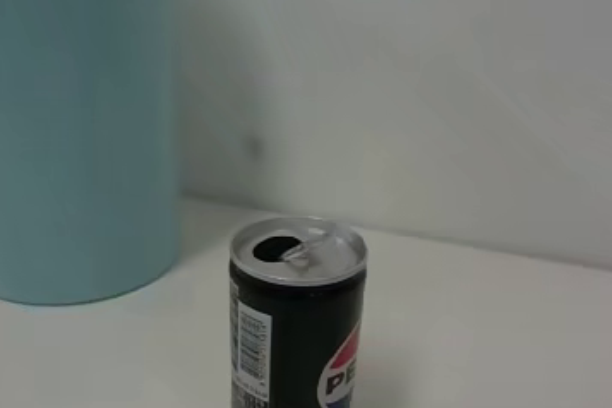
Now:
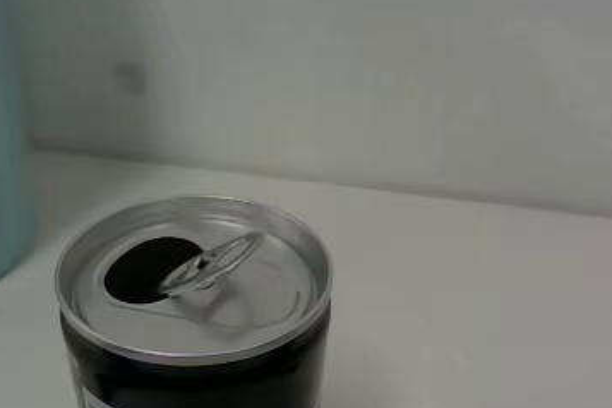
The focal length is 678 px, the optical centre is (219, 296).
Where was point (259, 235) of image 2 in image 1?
[330, 235]
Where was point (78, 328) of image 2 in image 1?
[241, 267]
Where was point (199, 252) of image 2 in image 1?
[300, 243]
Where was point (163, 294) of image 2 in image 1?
[282, 259]
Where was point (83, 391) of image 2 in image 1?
[238, 304]
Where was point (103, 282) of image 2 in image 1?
[252, 251]
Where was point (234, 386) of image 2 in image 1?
[313, 300]
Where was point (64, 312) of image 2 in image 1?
[233, 261]
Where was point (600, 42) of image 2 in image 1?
[601, 139]
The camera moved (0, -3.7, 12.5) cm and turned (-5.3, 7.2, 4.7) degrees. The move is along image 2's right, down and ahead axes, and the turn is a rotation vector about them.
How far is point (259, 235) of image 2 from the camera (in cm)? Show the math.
Same point in image 1: (330, 235)
Lens distortion: small
Corrected for the turn = (330, 235) rotated by (5.3, -7.2, -4.7) degrees = (237, 167)
Disparity in y = 167 - 235 = -68 px
Pixels from centre = 167 - 296 = -129 px
Depth = (focal length * move down - pixels from centre * move ahead) / disparity = (678 * (-3.7) - (-129) * 12.5) / (-68) = (-2508.6 - (-1612.5)) / (-68) = -896.1 / (-68) = 13.2 cm
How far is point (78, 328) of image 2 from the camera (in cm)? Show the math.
Same point in image 1: (241, 267)
Lens distortion: small
Corrected for the turn = (241, 267) rotated by (5.3, -7.2, -4.7) degrees = (150, 205)
Disparity in y = 205 - 328 = -123 px
Pixels from centre = 205 - 296 = -91 px
Depth = (focal length * move down - pixels from centre * move ahead) / disparity = (678 * (-3.7) - (-91) * 12.5) / (-123) = (-2508.6 - (-1137.5)) / (-123) = -1371.1 / (-123) = 11.1 cm
